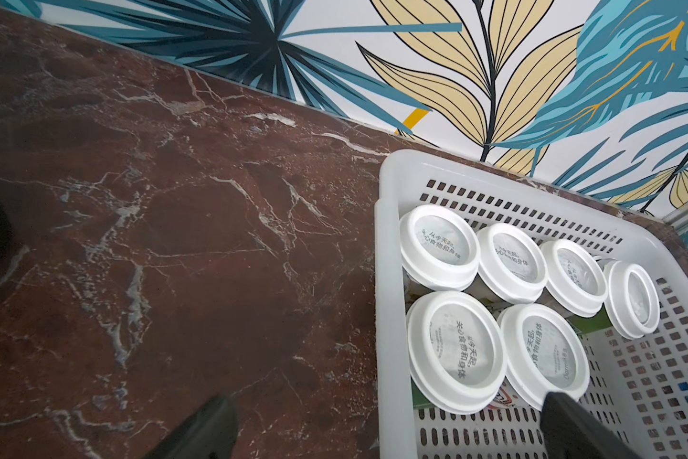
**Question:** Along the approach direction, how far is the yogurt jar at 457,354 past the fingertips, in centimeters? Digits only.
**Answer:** 9.0

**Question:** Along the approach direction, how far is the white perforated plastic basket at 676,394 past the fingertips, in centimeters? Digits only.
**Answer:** 14.5

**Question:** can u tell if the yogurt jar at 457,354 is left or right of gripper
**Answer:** right

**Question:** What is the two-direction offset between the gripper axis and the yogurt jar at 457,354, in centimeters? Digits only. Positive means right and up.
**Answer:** 4.5, -7.8

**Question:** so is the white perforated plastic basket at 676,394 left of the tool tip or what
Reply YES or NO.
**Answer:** NO

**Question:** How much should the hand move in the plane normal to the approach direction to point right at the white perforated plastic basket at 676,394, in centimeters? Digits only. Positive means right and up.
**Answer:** 28.1, -19.0

